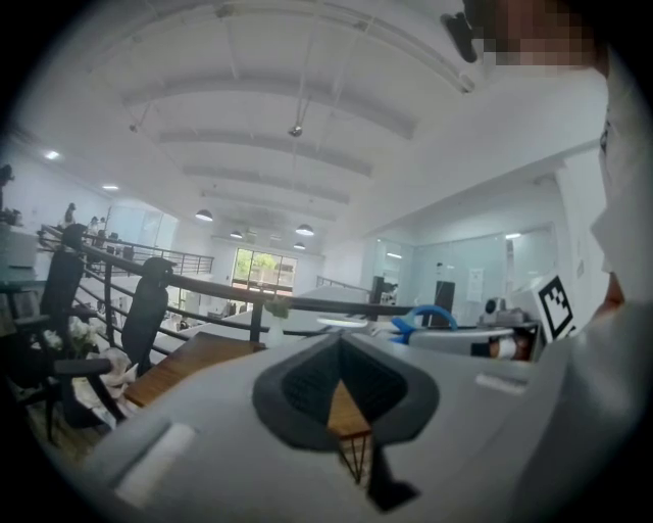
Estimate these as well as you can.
Q1. Hey, which is nearer the camera, the surface at (201, 271) or the surface at (329, 119)?
A1. The surface at (329, 119).

Q2. is the surface at (457, 247) behind the surface at (385, 236) depth-wise
Write 1 for yes and 0 for no.
A2. 0

Q3. How much distance separates the camera from the surface at (360, 187) in meters?
A3. 4.13 m.

